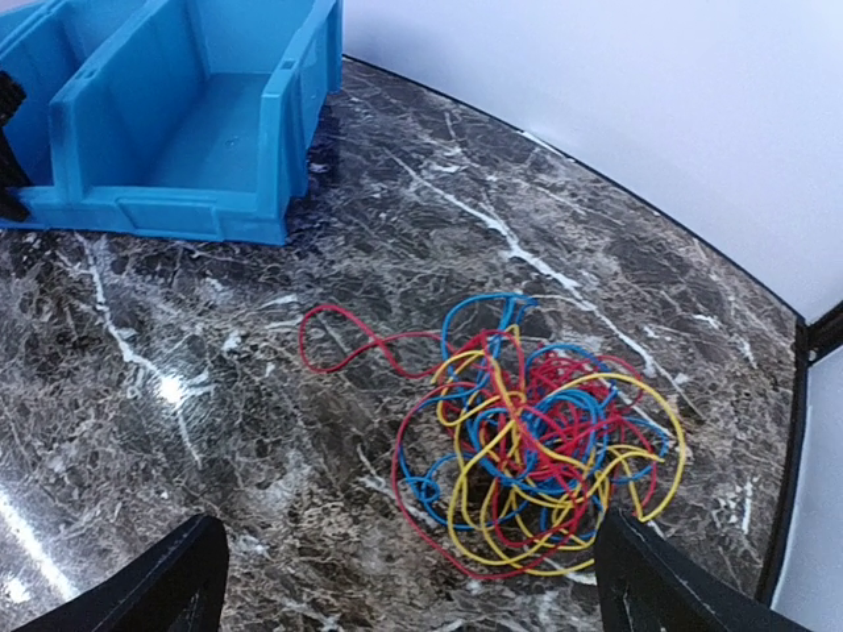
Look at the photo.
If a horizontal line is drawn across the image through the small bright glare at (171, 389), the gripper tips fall below it.
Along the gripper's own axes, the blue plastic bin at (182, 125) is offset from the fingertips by 20.1 cm to the left, 9.3 cm up and 31.6 cm forward.
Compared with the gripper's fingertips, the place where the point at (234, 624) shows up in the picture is lower.
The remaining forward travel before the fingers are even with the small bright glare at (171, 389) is 13.6 cm.
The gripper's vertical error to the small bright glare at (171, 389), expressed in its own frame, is 5.5 cm down.
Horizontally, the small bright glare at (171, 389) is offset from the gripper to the left.
